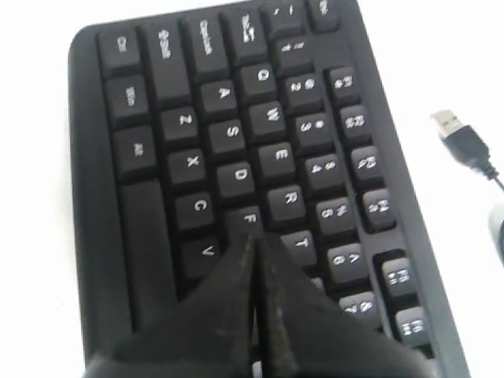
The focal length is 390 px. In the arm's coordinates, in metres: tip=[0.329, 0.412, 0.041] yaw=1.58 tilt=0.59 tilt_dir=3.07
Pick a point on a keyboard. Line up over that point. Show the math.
Keyboard: pixel (226, 120)
Where the gripper would land: (248, 278)
Error right in the picture ≈ -0.011 m
Error up in the picture ≈ 0.067 m
Picture right, in the arm's axes = (cos(yaw), sin(yaw)) = (cos(1.58), sin(1.58)) = (-0.009, 1.000)
Picture up, in the arm's axes = (-sin(yaw), cos(yaw)) = (-1.000, -0.009)
Move = error right × picture right + error up × picture up = -0.011 × (-0.009, 1.000) + 0.067 × (-1.000, -0.009) = (-0.067, -0.012) m
Goal = tip + move = (0.329, 0.412) + (-0.067, -0.012) = (0.262, 0.400) m
Length of the move = √((-0.067)² + (-0.012)²) = 0.068 m
Lined up before moving (within 0.02 m)? 0.068 ≥ 0.02, so no
